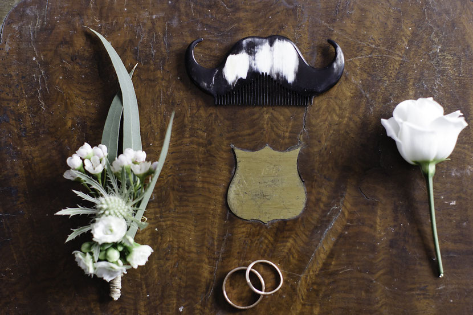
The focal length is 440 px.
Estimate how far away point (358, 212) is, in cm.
23.0
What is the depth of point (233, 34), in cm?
23.1
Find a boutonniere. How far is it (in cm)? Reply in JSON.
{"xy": [115, 188], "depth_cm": 20.8}
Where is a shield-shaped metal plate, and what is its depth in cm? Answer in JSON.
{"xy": [266, 185], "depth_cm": 22.8}
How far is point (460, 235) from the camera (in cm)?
22.9
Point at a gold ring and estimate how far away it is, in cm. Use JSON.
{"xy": [248, 283], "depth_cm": 22.1}
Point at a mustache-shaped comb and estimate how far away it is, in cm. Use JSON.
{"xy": [264, 74], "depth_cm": 22.8}
